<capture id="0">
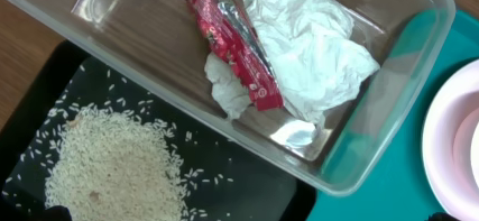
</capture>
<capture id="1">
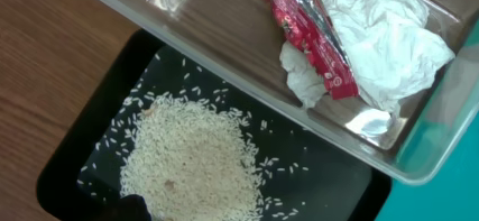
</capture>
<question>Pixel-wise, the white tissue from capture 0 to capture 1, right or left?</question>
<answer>right</answer>
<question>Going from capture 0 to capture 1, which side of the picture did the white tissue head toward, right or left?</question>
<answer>right</answer>
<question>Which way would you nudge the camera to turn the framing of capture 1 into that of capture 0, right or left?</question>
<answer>right</answer>
